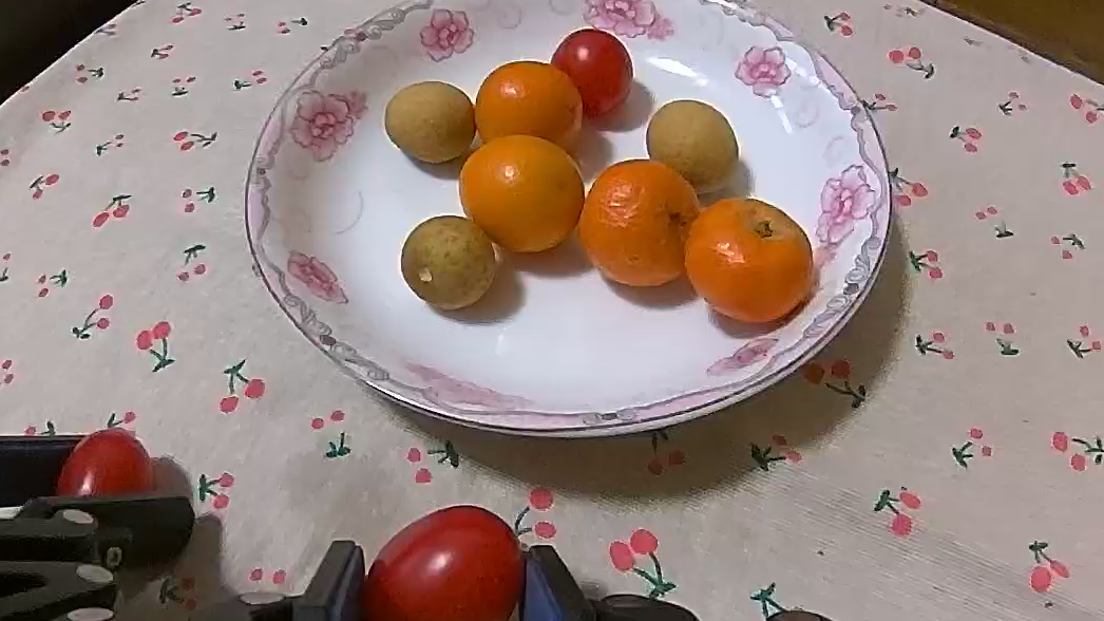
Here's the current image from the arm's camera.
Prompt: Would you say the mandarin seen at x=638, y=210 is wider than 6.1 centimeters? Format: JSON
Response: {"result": false}

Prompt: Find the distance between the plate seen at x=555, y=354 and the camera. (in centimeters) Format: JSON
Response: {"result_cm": 20.7}

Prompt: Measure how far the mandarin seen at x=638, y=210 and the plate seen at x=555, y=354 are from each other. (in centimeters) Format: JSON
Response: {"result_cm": 4.4}

